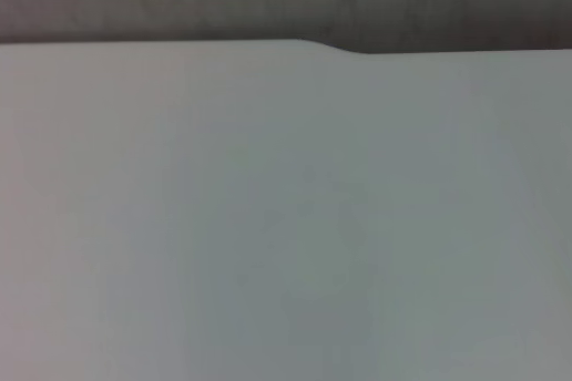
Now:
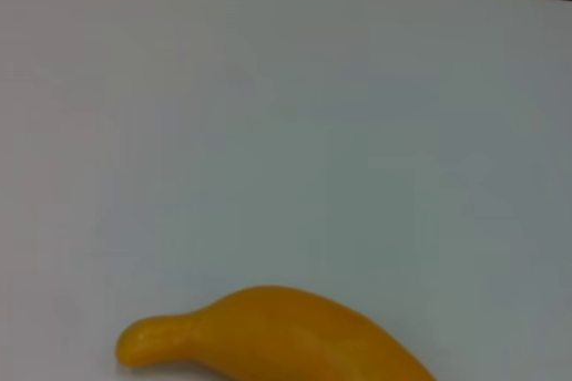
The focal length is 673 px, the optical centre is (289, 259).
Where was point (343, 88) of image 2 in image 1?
[309, 164]
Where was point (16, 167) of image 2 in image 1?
[40, 274]
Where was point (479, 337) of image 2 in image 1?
[441, 376]
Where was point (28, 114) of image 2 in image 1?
[44, 224]
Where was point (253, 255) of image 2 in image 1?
[248, 327]
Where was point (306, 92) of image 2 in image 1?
[278, 172]
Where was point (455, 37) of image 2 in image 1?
[402, 102]
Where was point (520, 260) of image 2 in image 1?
[472, 304]
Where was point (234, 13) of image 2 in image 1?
[208, 105]
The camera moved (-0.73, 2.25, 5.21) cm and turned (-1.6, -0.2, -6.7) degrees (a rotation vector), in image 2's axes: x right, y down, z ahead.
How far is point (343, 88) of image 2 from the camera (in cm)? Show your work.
Match in image 1: (309, 164)
Lens distortion: small
Without the rotation = (309, 164) rotated by (1.6, 0.2, 6.7) degrees = (324, 148)
Shift in y = 148 - 88 = 60 px
Pixels from centre = 148 - 259 = -111 px
Depth = (focal length * move down - pixels from centre * move ahead) / shift = (673 * 2.25 - (-111) * 5.21) / 60 = (1514.25 - (-578.31)) / 60 = 2092.56 / 60 = 34.9 cm
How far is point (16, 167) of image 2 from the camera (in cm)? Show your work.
Match in image 1: (40, 274)
Lens distortion: small
Without the rotation = (40, 274) rotated by (1.6, 0.2, 6.7) degrees = (44, 226)
Shift in y = 226 - 167 = 59 px
Pixels from centre = 226 - 259 = -33 px
Depth = (focal length * move down - pixels from centre * move ahead) / shift = (673 * 2.25 - (-33) * 5.21) / 59 = (1514.25 - (-171.93)) / 59 = 1686.18 / 59 = 28.6 cm
